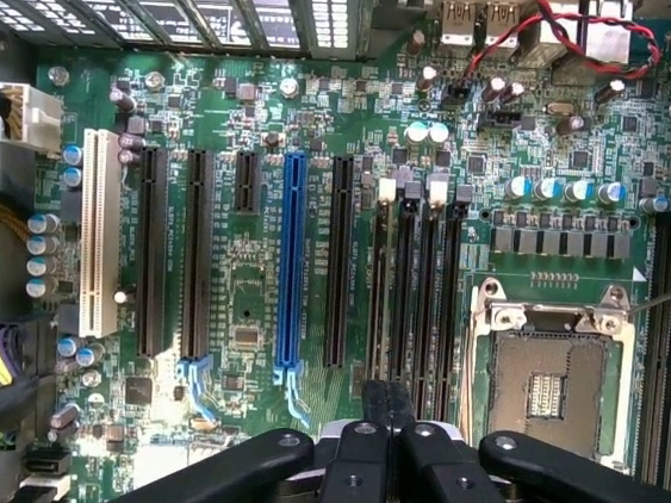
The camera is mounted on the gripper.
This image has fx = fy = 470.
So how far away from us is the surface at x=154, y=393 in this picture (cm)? 20.7cm
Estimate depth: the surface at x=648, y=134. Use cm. 20.1cm
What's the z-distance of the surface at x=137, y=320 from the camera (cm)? 19.7cm
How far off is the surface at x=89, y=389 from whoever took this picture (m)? 0.207m
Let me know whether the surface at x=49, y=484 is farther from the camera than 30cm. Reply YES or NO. NO
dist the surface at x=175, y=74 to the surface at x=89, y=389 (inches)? 5.6in
